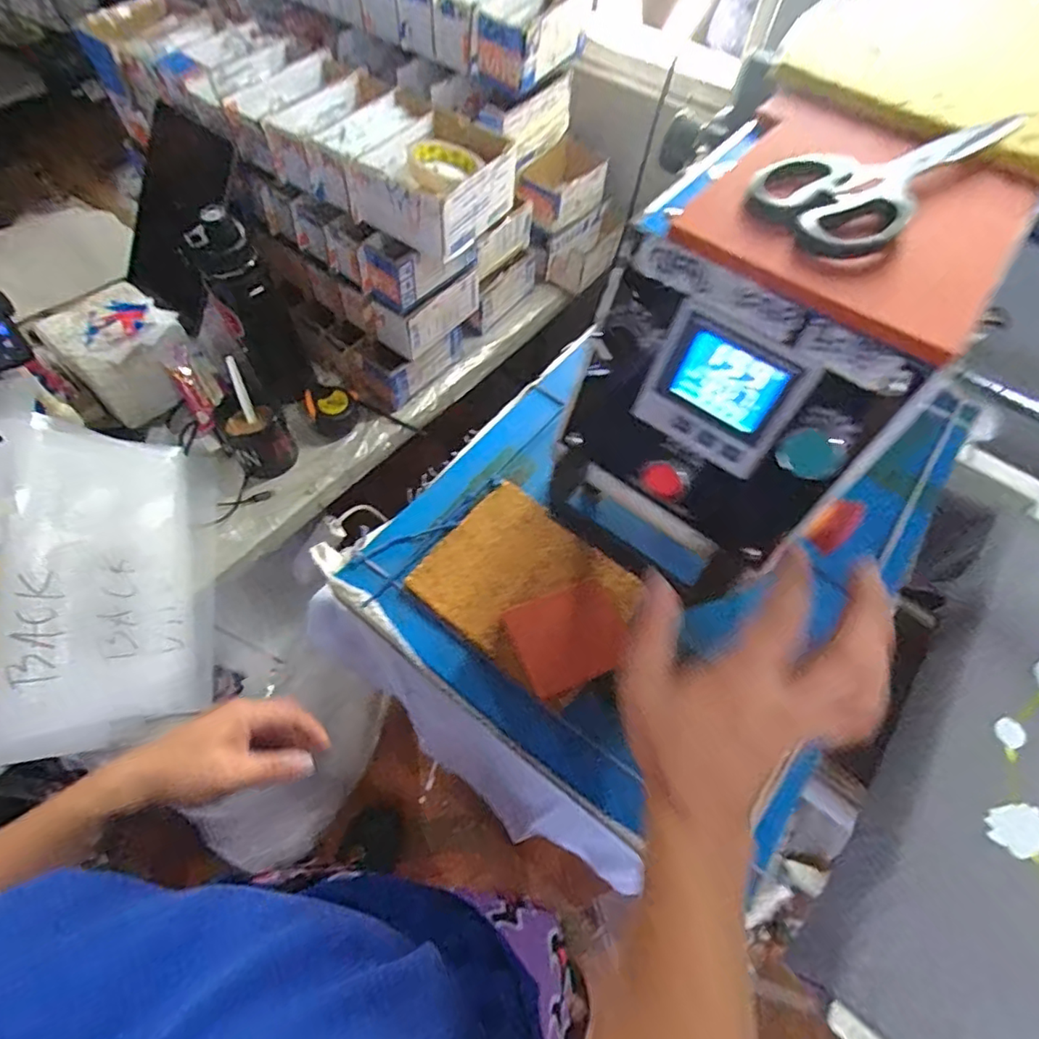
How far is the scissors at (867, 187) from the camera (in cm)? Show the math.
Edge pixels: (752, 178), (1021, 128)
Physical size across the view ≈ 13.8 cm
Size in pixels = √((1021 − 752)² + (178 − 128)²) = 274 px
Focal length ≈ 560 px
Distance from the camera = focal length × physical size ÷ size in pixels = 560 × 13.8 ÷ 274 = 28.2 cm
